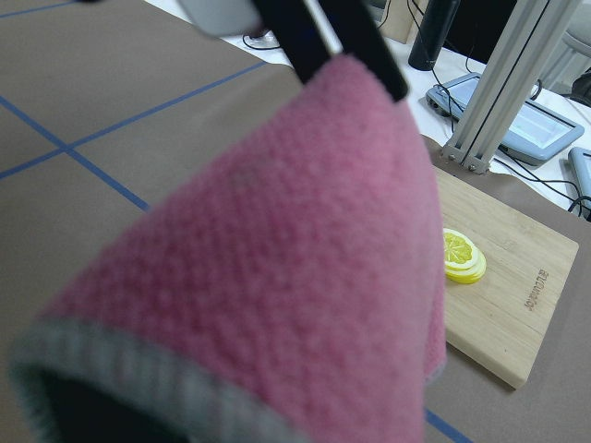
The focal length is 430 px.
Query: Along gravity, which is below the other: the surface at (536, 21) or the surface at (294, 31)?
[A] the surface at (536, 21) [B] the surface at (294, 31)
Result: [A] the surface at (536, 21)
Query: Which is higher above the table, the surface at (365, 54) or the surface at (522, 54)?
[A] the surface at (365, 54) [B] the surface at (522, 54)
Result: [A] the surface at (365, 54)
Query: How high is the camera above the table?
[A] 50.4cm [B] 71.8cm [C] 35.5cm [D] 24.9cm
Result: [C] 35.5cm
